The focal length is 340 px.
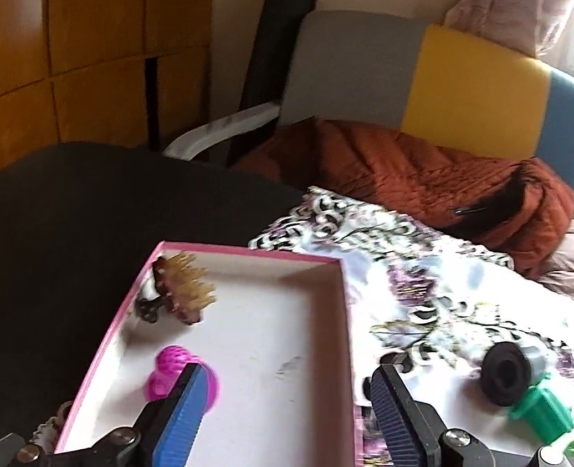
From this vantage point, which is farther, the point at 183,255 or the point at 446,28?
the point at 446,28

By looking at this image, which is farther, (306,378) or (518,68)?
(518,68)

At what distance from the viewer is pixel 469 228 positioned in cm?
59.8

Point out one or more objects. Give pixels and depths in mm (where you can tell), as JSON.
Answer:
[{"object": "pink-rimmed box", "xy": [349, 336], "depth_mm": 251}, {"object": "black ring", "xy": [507, 372]}]

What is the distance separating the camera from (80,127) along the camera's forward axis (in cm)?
89.8

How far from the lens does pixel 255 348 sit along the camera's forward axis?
0.888ft

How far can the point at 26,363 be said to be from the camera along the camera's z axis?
228 millimetres

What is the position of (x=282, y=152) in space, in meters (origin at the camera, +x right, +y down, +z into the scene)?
(-0.012, -0.205, 0.844)

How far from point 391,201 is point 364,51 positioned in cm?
54.5

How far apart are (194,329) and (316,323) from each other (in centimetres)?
10.9

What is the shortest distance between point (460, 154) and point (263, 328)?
721 millimetres

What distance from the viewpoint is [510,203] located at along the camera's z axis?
22.90 inches

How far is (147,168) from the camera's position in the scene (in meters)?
0.57

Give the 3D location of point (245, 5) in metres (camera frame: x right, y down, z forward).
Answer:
(-0.171, -0.963, 1.185)

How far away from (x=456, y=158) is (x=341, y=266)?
1.978 feet

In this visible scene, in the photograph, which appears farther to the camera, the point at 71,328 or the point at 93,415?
the point at 71,328

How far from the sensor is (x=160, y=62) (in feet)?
3.55

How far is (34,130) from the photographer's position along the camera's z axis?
742 millimetres
